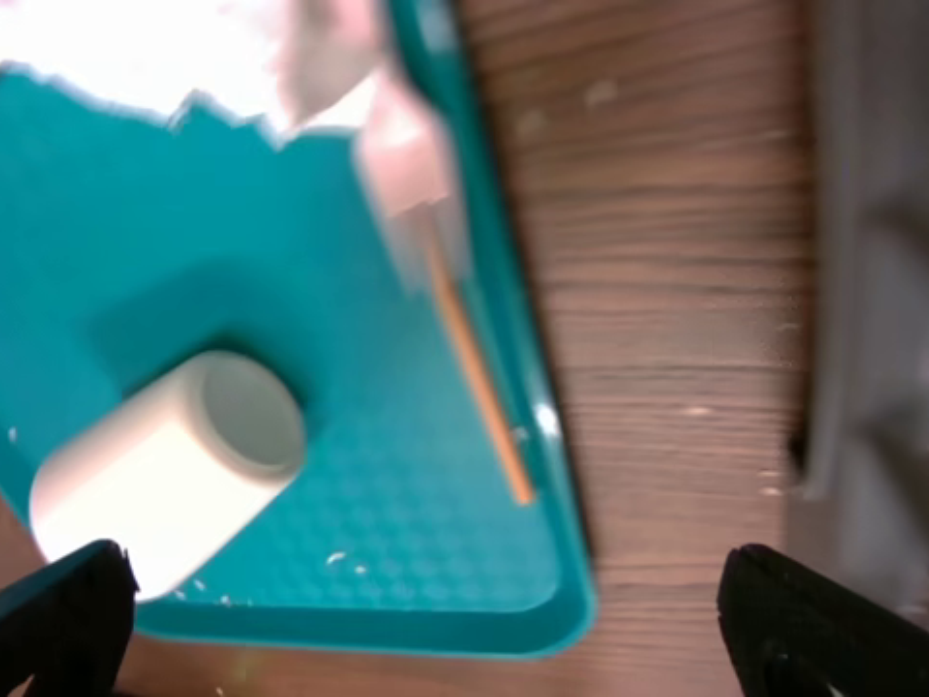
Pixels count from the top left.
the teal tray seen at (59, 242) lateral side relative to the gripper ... left
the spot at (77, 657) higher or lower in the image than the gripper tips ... lower
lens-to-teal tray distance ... 9.7 inches
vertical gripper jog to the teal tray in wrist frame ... up by 0.2 inches
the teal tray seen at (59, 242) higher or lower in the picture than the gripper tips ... higher
